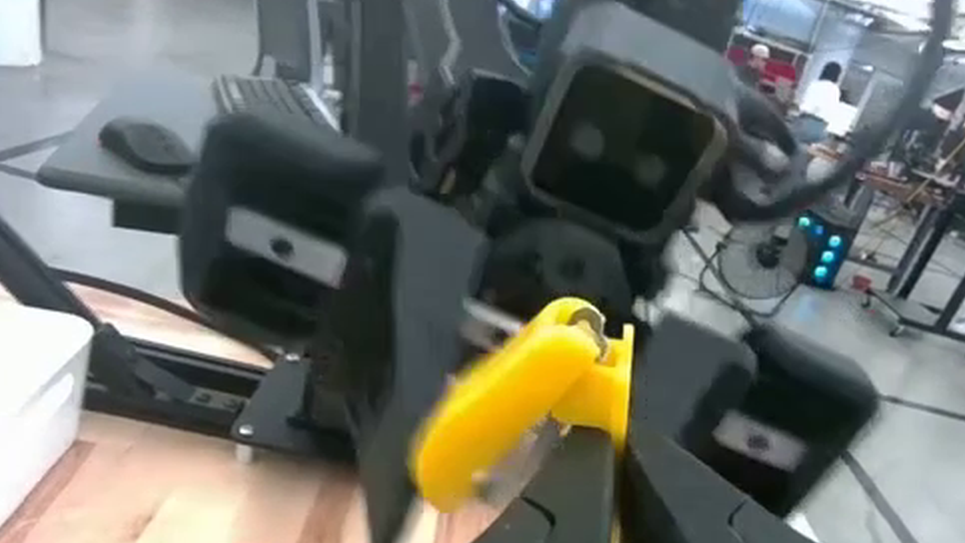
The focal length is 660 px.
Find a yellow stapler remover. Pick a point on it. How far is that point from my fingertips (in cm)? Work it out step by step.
Where the fingertips would meet: at (616, 443), depth: about 10.9 cm
Yellow stapler remover: at (554, 376), depth: about 9.5 cm
Forward = object depth - fingertip depth = 9.5 - 10.9 = -1.4 cm
Right of the fingertips: about -1.0 cm
Down from the fingertips: about -1.2 cm
Total distance = sqrt(forward^2 + right^2 + down^2) = sqrt((-1.4)^2 + (-1.0)^2 + (-1.2)^2) = 2.1 cm
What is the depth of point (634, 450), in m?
0.09
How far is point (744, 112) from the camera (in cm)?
17.6
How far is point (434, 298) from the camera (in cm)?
14.6
